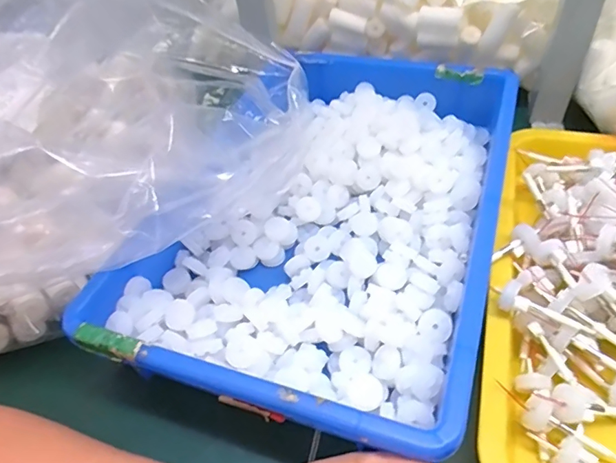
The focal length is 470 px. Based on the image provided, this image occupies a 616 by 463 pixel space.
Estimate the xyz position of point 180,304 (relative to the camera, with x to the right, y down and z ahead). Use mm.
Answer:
(-87, 50, 322)

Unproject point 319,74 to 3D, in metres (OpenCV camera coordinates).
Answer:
(0.012, -0.165, 0.500)

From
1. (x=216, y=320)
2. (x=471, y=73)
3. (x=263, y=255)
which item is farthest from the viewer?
(x=471, y=73)

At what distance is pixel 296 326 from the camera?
0.320 meters

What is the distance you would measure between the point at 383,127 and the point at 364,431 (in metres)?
0.277

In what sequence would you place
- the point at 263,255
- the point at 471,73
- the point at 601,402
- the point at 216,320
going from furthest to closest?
the point at 471,73 > the point at 263,255 > the point at 216,320 > the point at 601,402

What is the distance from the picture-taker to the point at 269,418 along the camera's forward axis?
29.7 cm

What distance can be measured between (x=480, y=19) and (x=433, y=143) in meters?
0.150

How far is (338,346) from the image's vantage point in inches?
12.32

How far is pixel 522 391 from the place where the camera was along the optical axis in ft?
0.946

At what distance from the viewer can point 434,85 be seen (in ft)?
1.545

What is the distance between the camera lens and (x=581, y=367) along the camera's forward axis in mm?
293

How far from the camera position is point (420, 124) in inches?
17.31

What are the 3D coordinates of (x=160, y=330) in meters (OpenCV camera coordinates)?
(-0.097, 0.065, 0.308)

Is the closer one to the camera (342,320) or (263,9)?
(342,320)

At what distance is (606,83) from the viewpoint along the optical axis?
415mm

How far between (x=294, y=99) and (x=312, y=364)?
194 millimetres

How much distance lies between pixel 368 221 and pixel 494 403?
0.169m

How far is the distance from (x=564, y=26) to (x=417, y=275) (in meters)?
0.282

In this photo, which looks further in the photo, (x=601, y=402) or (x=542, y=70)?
(x=542, y=70)

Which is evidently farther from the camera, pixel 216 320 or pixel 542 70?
pixel 542 70

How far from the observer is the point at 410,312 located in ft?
1.025

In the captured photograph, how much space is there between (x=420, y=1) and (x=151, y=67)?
26.2 cm
